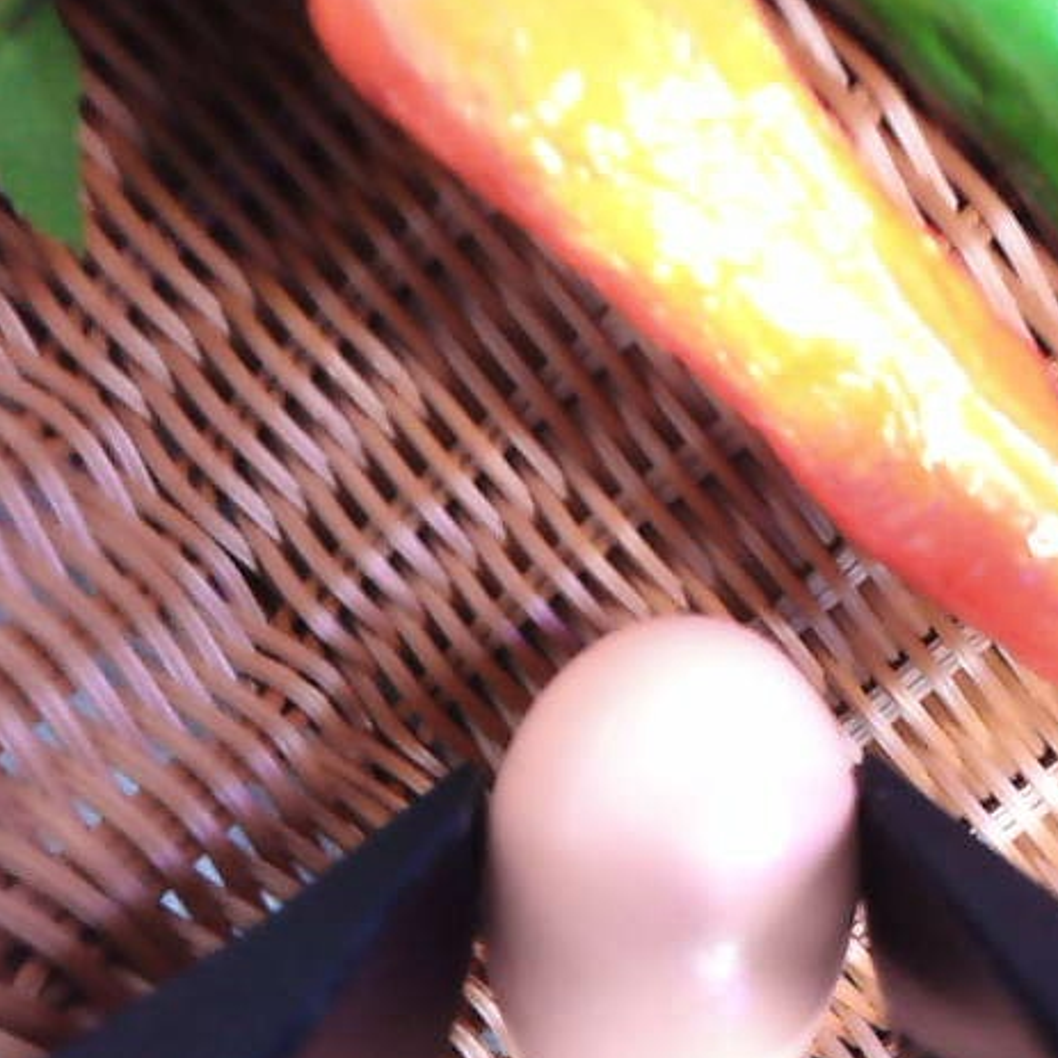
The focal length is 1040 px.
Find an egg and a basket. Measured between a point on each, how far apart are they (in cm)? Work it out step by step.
Egg: at (670, 842), depth: about 9.9 cm
Basket: at (300, 469), depth: about 13.8 cm
Difference across the image: about 6.2 cm
Depth difference = 13.8 - 9.9 = 3.9 cm
Total distance = sqrt(difference across the image^2 + depth difference^2) = sqrt(6.2^2 + 3.9^2) = 7.3 cm
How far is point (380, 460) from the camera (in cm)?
13.8
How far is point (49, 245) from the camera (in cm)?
13.2
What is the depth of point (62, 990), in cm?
10.6
